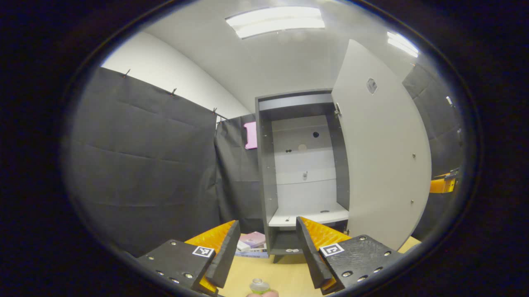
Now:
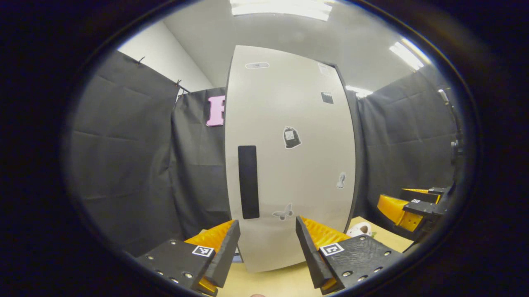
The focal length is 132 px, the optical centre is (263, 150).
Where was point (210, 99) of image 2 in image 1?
[245, 125]
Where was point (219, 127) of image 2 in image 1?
[255, 149]
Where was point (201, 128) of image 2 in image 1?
[241, 151]
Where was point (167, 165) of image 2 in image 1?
[214, 182]
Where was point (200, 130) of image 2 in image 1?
[240, 152]
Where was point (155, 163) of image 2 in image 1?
[202, 180]
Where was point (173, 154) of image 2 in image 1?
[219, 173]
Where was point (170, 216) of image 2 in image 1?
[213, 223]
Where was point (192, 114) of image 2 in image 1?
[232, 138]
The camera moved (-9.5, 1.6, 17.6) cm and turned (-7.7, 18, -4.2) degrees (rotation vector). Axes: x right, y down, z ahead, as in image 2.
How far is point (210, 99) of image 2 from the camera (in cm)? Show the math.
Same point in image 1: (245, 125)
Lens distortion: too large to triangulate
Depth ~ 114.8 cm
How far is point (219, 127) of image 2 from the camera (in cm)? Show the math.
Same point in image 1: (255, 149)
Lens distortion: small
With the camera's turn undone = (255, 149) rotated by (7.7, -18, 4.2) degrees = (212, 128)
Disparity in x = 212 - 219 = -7 px, too small to triangulate
Depth ~ 110.3 cm
